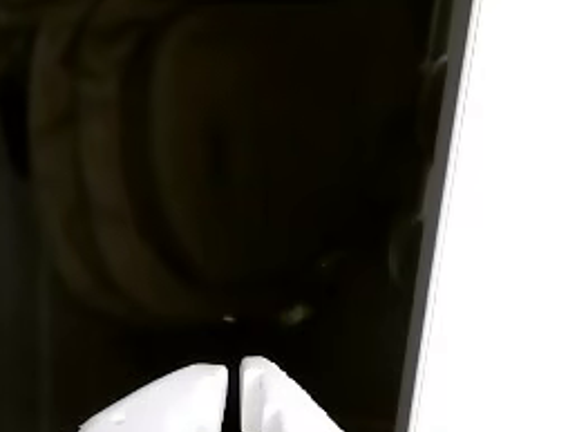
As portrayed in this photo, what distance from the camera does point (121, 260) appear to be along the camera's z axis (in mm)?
484

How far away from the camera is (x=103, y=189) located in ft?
1.567

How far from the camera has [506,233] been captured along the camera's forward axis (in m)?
0.143

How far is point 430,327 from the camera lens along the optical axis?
14.7 centimetres

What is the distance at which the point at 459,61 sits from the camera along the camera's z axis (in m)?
0.138

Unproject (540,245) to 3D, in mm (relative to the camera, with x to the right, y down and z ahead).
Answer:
(44, 5, 143)

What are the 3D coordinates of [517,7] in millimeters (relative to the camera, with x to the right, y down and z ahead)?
(37, -34, 136)

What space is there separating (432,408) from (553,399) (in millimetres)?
21

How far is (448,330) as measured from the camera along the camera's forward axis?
147 mm

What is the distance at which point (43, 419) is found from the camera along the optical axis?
3.157ft

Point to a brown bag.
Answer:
[197, 155]

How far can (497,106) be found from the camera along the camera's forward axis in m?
0.140
